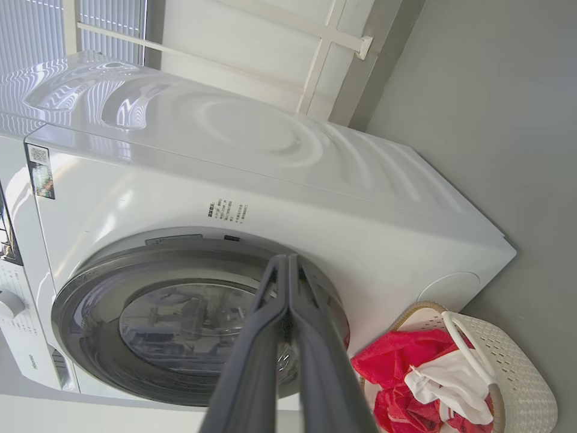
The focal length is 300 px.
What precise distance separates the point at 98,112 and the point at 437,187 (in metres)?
0.641

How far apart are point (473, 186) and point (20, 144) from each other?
77.3cm

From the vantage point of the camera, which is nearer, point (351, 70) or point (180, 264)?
point (180, 264)

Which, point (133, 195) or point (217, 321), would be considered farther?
point (217, 321)

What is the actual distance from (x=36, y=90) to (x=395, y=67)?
1068 mm

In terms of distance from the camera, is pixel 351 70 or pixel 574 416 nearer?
pixel 574 416

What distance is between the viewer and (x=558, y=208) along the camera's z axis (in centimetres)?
47.1

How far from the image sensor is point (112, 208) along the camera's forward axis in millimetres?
377

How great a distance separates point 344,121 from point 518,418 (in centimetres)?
110.5

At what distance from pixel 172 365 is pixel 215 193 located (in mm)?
435

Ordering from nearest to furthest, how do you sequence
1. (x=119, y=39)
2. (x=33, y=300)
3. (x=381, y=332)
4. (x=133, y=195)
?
(x=133, y=195) → (x=33, y=300) → (x=381, y=332) → (x=119, y=39)

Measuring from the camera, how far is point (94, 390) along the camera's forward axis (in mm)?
573

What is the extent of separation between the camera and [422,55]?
3.126 ft

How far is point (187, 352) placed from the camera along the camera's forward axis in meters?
0.572

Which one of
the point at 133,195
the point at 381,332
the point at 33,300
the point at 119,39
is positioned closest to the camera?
the point at 133,195

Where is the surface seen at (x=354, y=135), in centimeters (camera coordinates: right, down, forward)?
(17.4, -21.8, 81.7)

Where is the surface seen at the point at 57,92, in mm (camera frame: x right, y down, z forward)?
(-364, -195, 454)

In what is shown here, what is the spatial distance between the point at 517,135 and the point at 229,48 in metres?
1.062

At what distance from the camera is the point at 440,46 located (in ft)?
2.872

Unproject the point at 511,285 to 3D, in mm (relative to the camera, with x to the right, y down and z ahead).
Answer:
(388, 120, 509)

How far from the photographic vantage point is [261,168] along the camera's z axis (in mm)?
448

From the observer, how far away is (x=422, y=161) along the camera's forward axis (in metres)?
0.789

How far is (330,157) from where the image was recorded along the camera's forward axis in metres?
0.587
